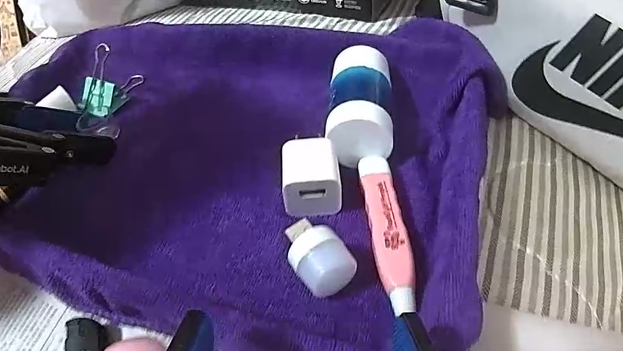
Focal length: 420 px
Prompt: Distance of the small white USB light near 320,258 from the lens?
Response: 16.6cm from the camera.

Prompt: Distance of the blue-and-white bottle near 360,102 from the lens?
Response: 20.4cm from the camera.

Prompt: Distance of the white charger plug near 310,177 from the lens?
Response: 18.8cm from the camera.

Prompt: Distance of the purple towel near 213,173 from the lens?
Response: 23.1cm from the camera.

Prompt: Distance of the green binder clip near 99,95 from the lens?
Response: 27.4cm from the camera.

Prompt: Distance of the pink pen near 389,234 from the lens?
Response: 18.1cm from the camera.

